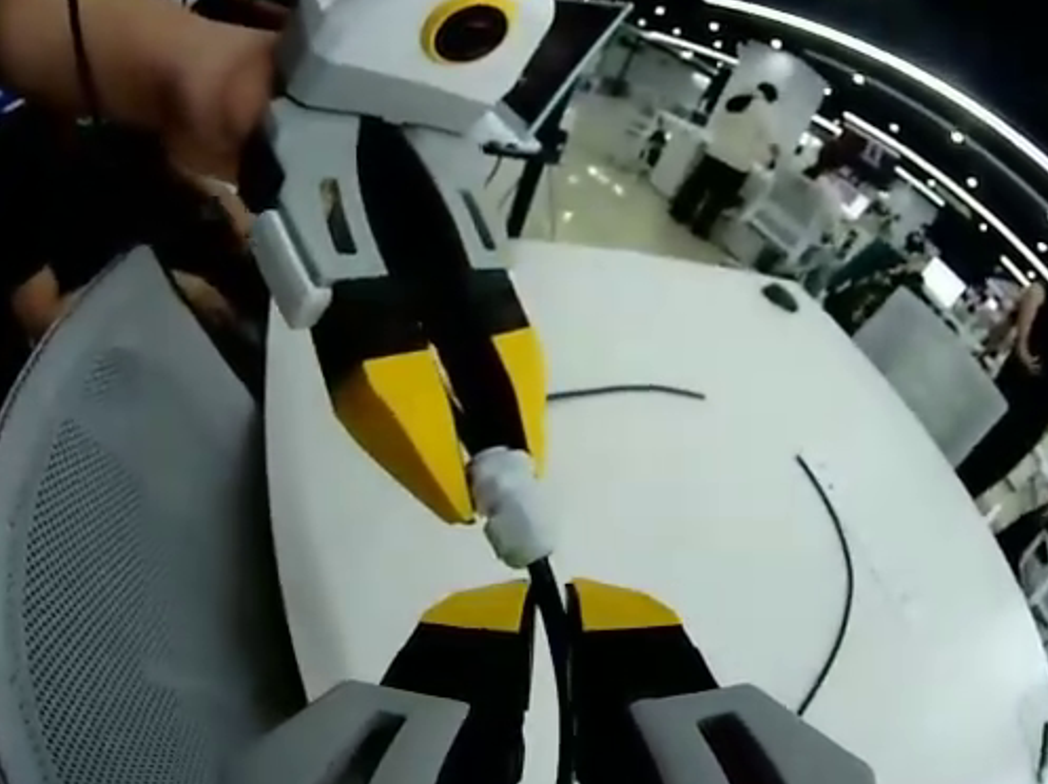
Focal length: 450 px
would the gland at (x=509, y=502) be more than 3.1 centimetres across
no
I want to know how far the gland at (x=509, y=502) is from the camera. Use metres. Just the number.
0.111
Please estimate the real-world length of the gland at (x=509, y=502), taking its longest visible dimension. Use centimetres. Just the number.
3.3
